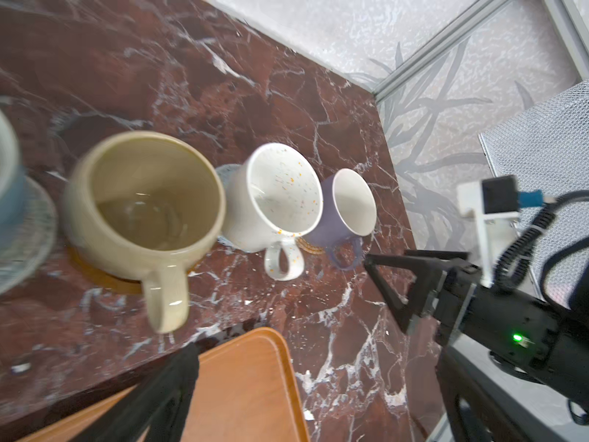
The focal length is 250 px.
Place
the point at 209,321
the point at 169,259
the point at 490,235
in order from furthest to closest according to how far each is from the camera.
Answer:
the point at 209,321
the point at 490,235
the point at 169,259

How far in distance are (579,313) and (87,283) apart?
37.3 cm

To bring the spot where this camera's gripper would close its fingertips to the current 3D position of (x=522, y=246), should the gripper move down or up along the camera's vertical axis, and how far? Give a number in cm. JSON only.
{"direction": "up", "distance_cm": 3.1}

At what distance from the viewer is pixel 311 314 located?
1.128ft

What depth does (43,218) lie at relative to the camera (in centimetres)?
21.3

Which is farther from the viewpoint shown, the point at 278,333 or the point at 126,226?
the point at 278,333

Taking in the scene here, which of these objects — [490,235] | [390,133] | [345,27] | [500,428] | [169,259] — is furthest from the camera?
[390,133]

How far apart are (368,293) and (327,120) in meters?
0.321

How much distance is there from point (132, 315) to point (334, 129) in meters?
0.431

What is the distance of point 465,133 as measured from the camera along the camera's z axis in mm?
550

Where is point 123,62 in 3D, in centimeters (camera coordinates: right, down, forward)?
(-18.5, -16.3, 29.0)

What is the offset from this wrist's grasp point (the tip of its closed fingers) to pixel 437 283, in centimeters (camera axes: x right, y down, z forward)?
(11.1, -0.3, 10.1)

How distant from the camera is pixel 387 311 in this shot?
44.4 cm

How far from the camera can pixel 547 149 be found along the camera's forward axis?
0.432 meters

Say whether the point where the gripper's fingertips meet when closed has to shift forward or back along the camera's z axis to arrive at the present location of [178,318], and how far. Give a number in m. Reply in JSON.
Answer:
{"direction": "forward", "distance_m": 0.089}

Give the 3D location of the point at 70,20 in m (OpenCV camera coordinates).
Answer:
(-0.223, -0.189, 0.271)

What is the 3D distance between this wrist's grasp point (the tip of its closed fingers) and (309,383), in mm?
261

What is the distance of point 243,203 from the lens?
0.227 m

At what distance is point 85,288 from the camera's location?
221 millimetres

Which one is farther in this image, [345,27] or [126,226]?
[345,27]

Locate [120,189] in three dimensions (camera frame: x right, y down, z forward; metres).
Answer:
(-0.151, -0.026, 0.233)

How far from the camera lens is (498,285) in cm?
19.9

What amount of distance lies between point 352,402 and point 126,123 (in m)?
0.425

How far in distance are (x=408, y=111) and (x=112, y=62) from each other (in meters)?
0.642

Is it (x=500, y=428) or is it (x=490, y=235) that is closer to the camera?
(x=500, y=428)

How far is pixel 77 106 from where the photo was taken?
0.253 m

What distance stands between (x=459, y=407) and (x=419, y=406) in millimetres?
463
